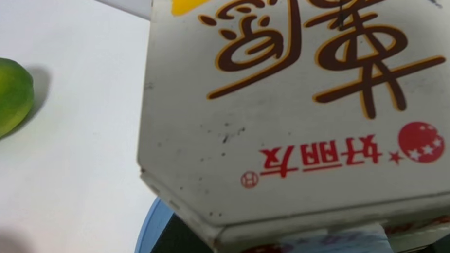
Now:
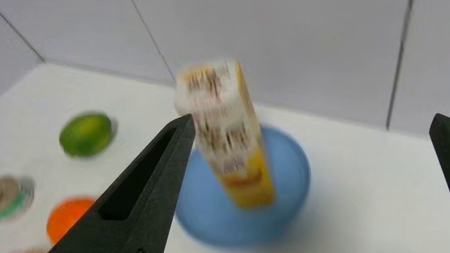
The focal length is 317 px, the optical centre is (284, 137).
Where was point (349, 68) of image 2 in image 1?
out of view
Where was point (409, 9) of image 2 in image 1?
out of view
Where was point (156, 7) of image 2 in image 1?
out of view
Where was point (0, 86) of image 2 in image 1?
out of view
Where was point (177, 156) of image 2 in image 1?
on the gripper
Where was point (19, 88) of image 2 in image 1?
out of view
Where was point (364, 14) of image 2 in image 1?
out of view
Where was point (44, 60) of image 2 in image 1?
out of view
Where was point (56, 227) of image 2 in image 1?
out of view
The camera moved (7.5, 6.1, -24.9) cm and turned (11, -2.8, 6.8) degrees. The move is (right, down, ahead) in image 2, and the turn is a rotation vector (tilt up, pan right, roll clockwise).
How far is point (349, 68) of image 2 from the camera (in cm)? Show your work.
Match in image 1: out of view, so can't triangulate
Depth by eye ≈ 42.4 cm
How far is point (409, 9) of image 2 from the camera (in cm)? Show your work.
Match in image 1: out of view, so can't triangulate
Depth by eye ≈ 32.7 cm
